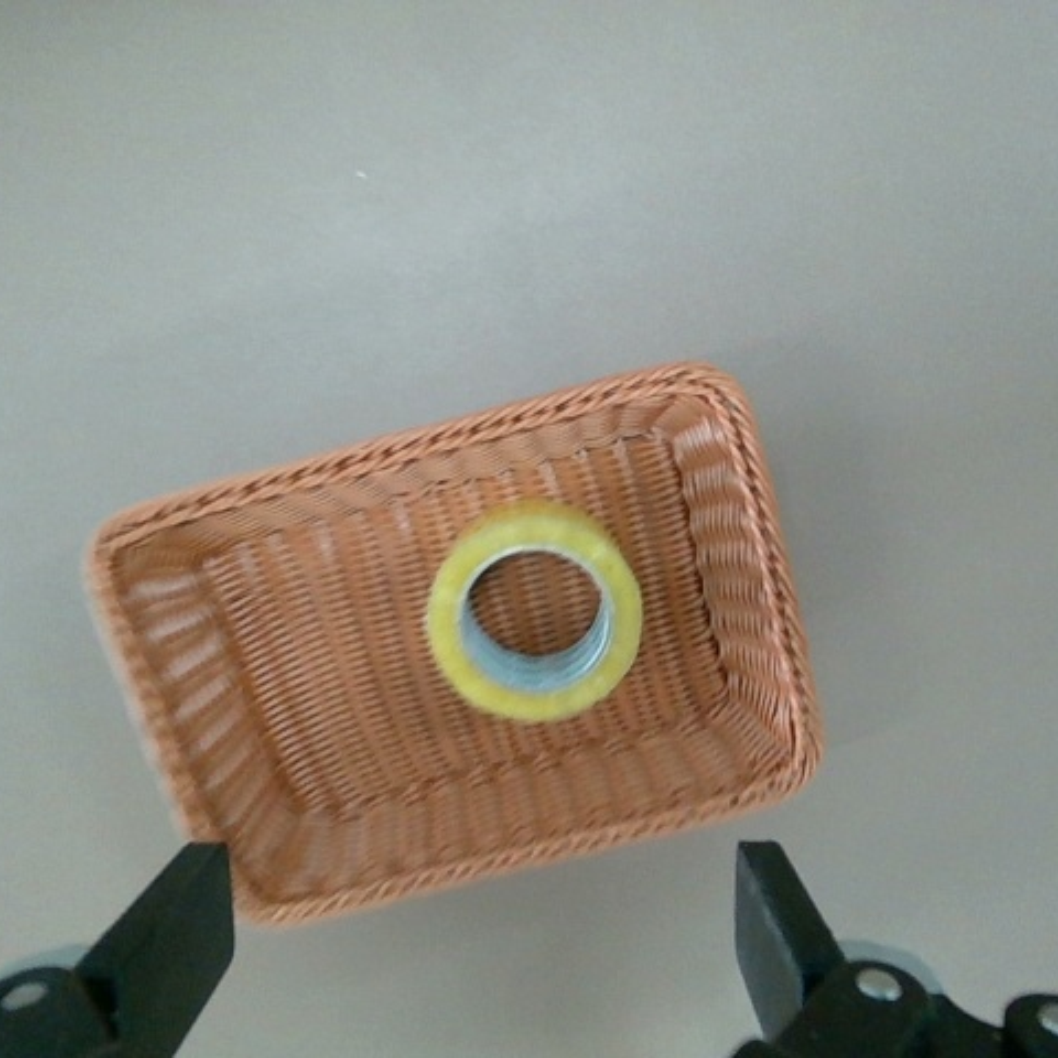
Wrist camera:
The real-world length of the brown basket comes to approximately 34 cm.
Side to side, the width of the brown basket is about 24 cm.
The depth at the brown basket is 49 cm.
